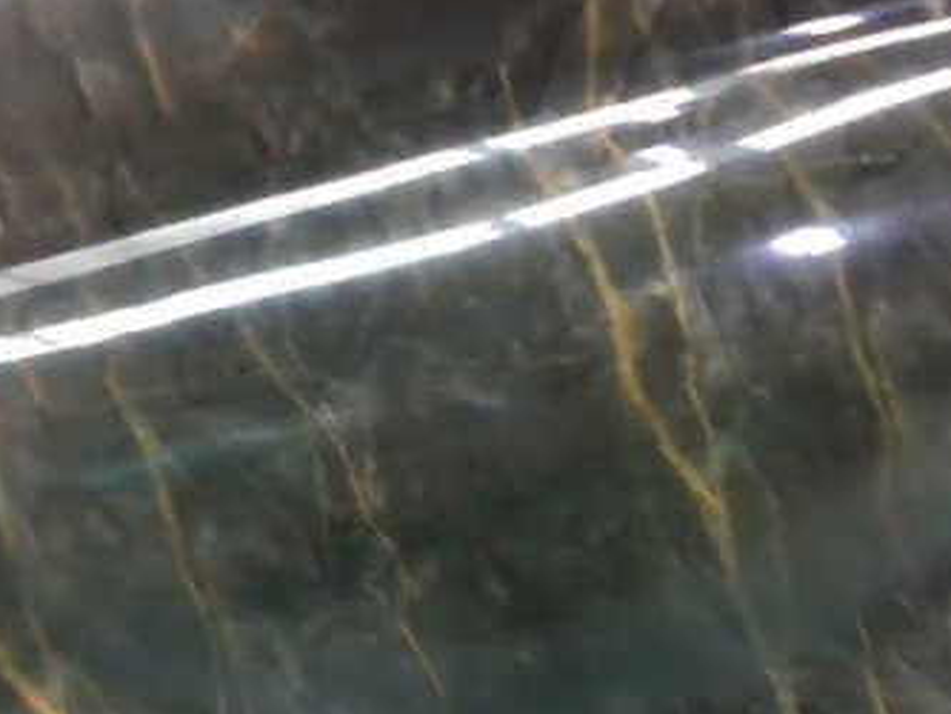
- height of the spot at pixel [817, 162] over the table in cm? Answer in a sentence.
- Its height is 0.0 centimetres.
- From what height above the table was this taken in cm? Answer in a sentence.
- The camera is at 26.5 centimetres.
